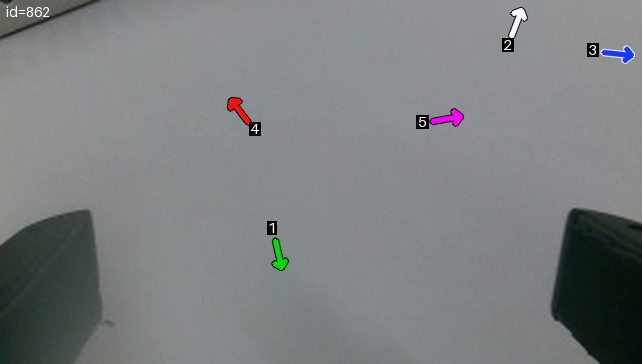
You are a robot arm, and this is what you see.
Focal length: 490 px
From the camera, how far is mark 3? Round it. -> 24 cm
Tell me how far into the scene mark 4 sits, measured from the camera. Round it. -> 24 cm
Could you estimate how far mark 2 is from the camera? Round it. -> 27 cm
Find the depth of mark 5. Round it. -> 22 cm
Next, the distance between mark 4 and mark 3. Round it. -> 19 cm
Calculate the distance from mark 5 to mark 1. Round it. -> 10 cm
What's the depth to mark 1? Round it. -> 17 cm
